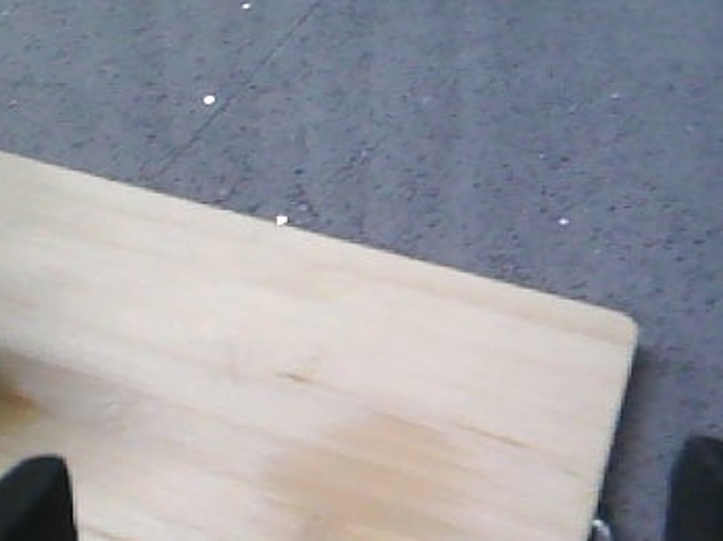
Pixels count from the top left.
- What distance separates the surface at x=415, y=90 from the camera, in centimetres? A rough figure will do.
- 51 centimetres
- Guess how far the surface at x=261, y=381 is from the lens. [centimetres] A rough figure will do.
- 34 centimetres
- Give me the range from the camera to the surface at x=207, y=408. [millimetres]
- 330 millimetres
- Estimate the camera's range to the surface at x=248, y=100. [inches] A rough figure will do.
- 20 inches
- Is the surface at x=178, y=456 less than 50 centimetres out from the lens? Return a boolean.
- true
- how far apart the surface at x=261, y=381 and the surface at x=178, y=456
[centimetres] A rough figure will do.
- 4 centimetres
